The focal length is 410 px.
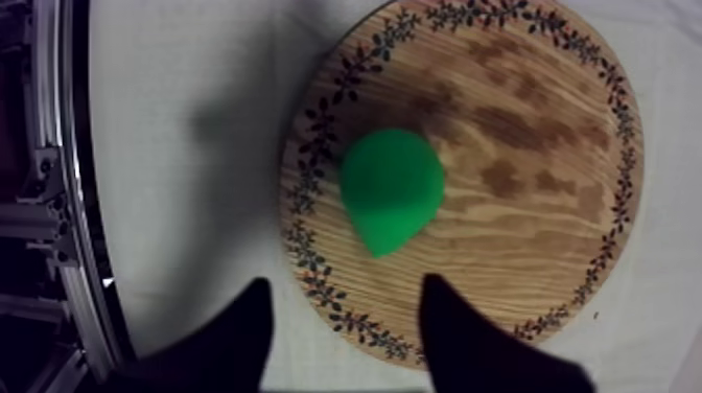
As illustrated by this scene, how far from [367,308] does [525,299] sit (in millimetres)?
137

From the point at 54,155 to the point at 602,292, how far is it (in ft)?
1.581

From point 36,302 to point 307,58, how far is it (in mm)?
316

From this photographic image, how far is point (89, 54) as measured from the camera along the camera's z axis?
0.218m

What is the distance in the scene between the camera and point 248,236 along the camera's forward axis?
272mm

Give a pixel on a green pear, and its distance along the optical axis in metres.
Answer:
[392,190], 0.227 metres

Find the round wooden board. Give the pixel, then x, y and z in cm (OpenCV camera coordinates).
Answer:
[523, 137], at (11.8, -4.4, 27.8)

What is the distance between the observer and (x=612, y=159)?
0.290 metres

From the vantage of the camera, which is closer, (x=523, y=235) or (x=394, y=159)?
(x=394, y=159)

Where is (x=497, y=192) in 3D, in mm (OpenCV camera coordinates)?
(99, -4, 288)

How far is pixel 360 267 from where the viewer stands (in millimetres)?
284

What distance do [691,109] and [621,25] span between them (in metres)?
0.126

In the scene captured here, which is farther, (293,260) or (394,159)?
(293,260)

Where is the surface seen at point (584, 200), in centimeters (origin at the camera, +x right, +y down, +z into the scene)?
(18.3, 0.2, 30.0)

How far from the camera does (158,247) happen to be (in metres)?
0.266

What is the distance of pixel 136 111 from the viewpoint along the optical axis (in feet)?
0.773

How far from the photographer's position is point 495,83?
0.263m

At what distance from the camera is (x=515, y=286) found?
314 mm
